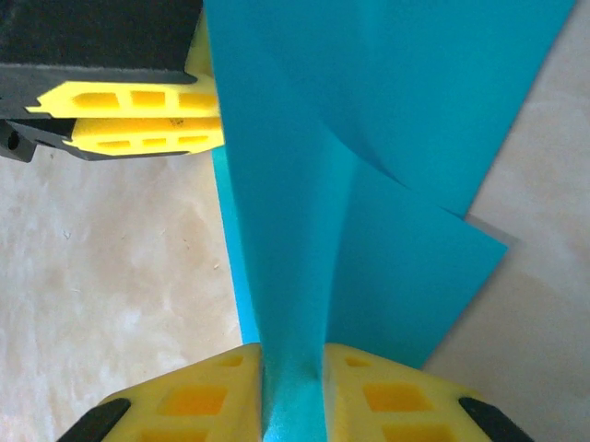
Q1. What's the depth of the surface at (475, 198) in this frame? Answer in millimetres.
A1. 86

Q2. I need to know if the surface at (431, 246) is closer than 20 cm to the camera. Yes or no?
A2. Yes

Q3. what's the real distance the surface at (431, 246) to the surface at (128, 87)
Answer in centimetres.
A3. 7.6

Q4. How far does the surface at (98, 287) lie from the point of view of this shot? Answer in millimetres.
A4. 161

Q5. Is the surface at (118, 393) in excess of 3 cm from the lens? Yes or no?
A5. Yes

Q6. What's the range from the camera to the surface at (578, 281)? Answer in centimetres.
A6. 7.3

